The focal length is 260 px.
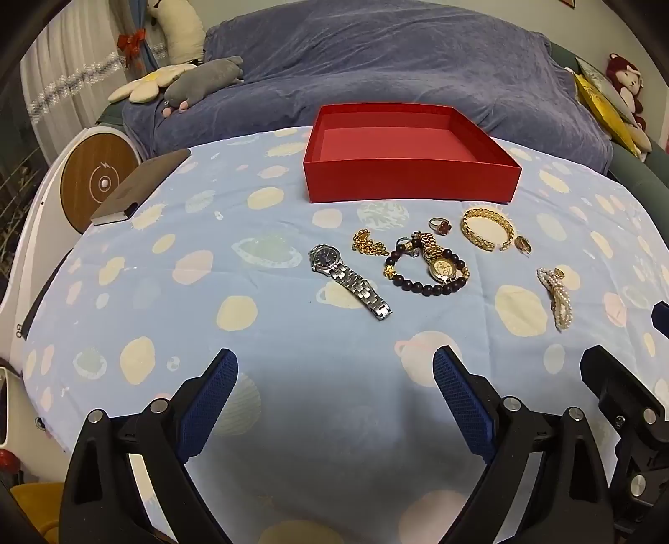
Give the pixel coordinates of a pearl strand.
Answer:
(556, 297)

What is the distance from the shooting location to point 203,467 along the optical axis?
11.9cm

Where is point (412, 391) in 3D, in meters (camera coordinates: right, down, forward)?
(0.047, 0.068, 0.146)

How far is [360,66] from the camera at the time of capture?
0.849 metres

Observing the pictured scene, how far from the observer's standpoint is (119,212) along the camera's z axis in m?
0.305

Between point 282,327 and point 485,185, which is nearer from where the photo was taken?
point 282,327

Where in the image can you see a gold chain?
(367, 243)

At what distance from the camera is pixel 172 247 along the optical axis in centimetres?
25.0

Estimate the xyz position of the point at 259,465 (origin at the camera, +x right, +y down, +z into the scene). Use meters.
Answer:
(-0.046, 0.111, 0.122)

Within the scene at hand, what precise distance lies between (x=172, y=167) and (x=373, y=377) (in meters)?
0.497

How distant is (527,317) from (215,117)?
1084 mm

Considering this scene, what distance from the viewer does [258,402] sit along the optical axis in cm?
14.8

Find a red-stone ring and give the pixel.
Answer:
(439, 226)

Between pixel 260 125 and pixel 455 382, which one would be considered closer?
pixel 455 382

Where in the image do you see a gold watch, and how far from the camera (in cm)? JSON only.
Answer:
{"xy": [439, 260], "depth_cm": 20.1}

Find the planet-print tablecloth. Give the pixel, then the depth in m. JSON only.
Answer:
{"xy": [167, 293], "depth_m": 0.210}

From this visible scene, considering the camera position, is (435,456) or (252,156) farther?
(252,156)

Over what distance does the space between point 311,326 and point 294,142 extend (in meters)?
0.340

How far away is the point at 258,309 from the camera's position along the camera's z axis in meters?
0.192

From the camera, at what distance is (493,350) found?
15.4 cm

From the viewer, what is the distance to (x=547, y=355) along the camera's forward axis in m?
0.143

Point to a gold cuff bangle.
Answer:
[487, 230]

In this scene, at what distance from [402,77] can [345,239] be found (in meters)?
0.908
